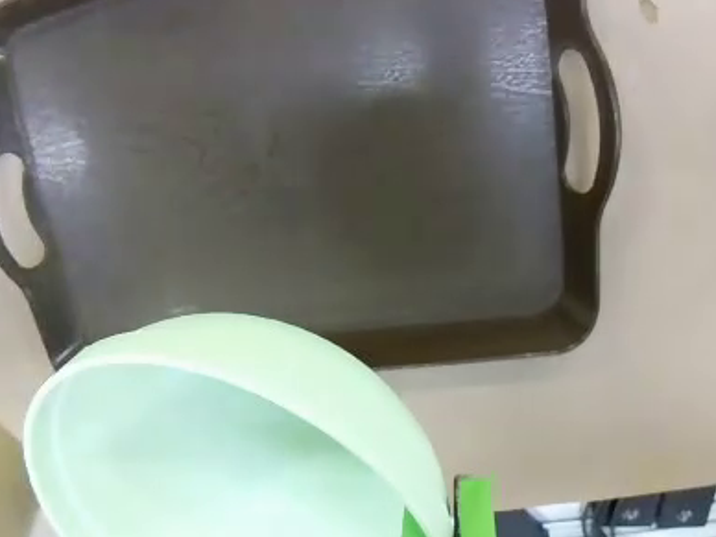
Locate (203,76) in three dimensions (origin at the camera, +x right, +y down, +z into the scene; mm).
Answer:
(-97, -120, 404)

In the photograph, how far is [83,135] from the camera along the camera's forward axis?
16.90 inches

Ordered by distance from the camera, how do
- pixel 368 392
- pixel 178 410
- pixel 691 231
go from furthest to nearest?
1. pixel 691 231
2. pixel 178 410
3. pixel 368 392

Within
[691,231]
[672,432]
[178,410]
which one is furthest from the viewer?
[672,432]

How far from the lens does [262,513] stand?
17.2 centimetres

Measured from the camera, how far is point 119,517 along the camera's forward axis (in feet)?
0.541

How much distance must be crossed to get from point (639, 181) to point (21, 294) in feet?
1.488

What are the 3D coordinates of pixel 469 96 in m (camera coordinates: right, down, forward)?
(0.064, -0.102, 0.386)

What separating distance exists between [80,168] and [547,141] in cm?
30.8

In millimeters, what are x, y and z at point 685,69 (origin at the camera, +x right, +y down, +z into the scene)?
(192, -125, 361)

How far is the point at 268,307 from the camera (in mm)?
457

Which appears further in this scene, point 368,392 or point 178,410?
point 178,410

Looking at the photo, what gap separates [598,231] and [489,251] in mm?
71

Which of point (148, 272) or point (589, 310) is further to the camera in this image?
point (148, 272)

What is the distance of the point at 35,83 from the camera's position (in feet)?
1.380

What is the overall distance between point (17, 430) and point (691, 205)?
1.867 ft

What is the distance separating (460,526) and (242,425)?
0.065 m

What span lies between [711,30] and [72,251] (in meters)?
0.450

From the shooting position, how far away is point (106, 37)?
1.320ft

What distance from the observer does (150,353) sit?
12.1cm

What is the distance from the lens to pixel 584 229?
1.279 ft

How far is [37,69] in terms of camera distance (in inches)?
16.41

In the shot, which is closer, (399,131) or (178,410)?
(178,410)
